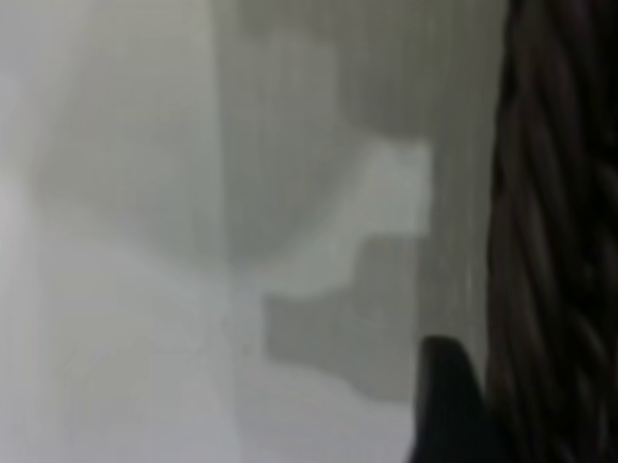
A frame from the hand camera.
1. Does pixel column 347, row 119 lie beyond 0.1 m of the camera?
yes
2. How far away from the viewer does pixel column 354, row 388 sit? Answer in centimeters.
I'd estimate 21 cm.
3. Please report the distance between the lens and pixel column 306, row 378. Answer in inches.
About 8 in.
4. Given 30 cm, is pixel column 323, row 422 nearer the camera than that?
yes
